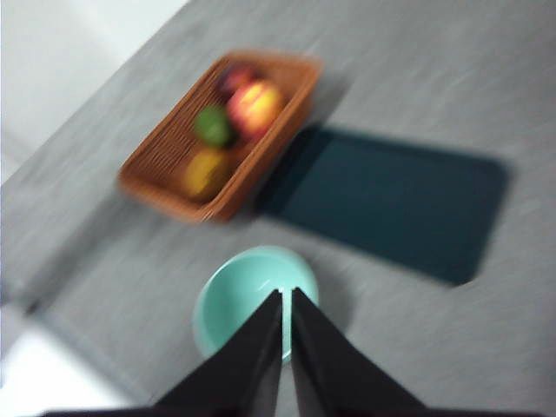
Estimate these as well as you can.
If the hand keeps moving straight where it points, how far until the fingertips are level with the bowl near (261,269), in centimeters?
26.5 centimeters
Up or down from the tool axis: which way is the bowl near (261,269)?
down
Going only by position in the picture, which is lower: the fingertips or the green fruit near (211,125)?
the fingertips
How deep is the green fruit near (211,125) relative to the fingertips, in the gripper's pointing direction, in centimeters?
43.7 centimeters
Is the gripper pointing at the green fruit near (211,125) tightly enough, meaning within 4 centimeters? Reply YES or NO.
NO
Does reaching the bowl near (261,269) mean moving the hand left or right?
left
